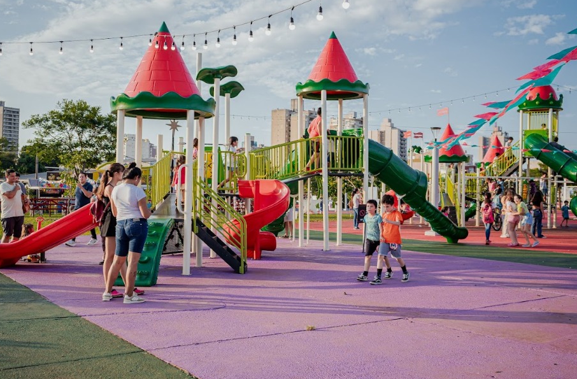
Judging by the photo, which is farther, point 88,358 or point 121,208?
point 121,208

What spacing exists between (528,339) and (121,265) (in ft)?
15.4

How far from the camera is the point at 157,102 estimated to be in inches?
384

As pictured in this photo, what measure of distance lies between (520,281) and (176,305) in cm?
577

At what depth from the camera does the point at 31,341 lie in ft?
16.6

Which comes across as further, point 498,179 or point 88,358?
point 498,179

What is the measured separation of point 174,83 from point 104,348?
19.8 ft

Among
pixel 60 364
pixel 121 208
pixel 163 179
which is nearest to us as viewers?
pixel 60 364

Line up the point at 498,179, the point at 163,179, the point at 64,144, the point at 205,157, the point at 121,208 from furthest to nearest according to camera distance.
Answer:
the point at 64,144 → the point at 498,179 → the point at 205,157 → the point at 163,179 → the point at 121,208

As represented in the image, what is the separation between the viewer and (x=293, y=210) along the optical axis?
17.5 m

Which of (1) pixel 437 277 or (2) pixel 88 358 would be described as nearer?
(2) pixel 88 358

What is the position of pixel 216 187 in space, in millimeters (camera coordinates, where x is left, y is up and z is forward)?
(1526, 41, 11892)

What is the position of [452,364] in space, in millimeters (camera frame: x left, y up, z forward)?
(-1349, -1435, 4688)

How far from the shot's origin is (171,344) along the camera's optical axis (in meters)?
5.07

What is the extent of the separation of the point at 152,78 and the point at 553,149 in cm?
2016

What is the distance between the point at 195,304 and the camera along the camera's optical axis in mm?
7060

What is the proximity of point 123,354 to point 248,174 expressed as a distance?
9.21 m

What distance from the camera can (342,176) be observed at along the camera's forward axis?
1530 centimetres

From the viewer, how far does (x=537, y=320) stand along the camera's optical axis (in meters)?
6.49

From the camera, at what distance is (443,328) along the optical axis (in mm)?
5973

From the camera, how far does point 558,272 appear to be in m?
10.6

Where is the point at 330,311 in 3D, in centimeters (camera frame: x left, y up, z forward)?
(-50, -146, 680)

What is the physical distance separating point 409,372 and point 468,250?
11324 millimetres
